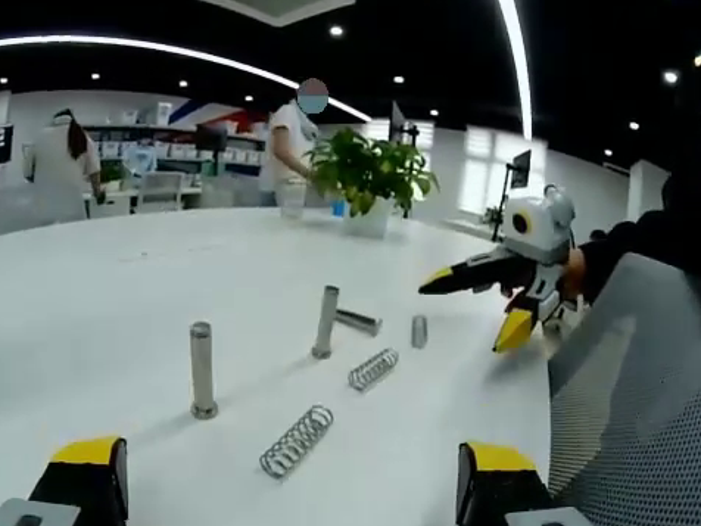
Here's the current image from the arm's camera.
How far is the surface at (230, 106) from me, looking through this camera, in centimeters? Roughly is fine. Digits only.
536

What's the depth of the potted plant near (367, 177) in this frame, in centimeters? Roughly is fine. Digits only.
87

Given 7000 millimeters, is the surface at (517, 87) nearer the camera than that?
Yes

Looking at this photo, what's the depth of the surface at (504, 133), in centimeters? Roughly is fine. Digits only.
455

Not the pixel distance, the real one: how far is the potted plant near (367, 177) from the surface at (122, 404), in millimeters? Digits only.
828

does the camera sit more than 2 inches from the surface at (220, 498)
Yes

